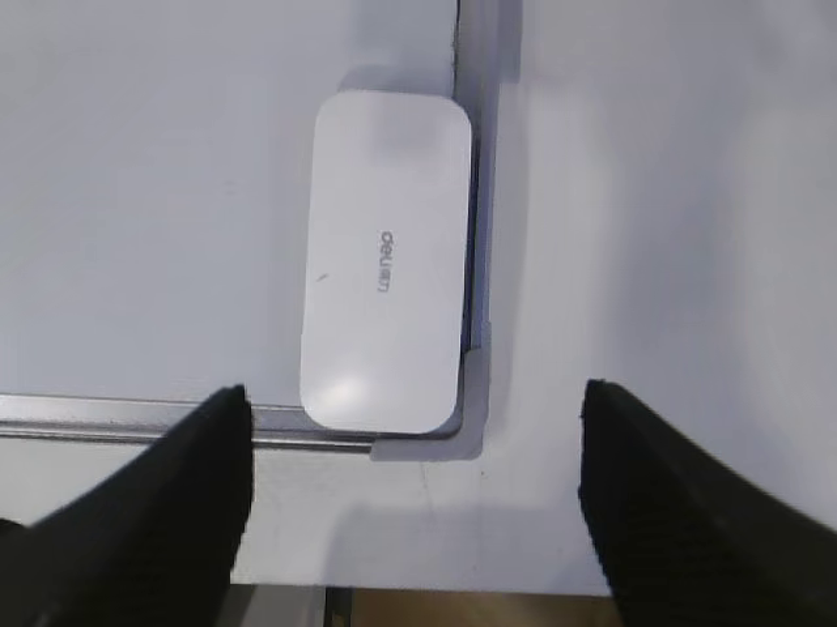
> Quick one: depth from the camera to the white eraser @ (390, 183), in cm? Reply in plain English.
From the lens, the white eraser @ (390, 183) is about 24.8 cm away.
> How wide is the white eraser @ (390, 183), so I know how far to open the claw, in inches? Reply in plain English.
The estimated width of the white eraser @ (390, 183) is 2.4 in.
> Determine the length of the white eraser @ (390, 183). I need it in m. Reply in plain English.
Based on the photo, the length of the white eraser @ (390, 183) is estimated at 0.134 m.
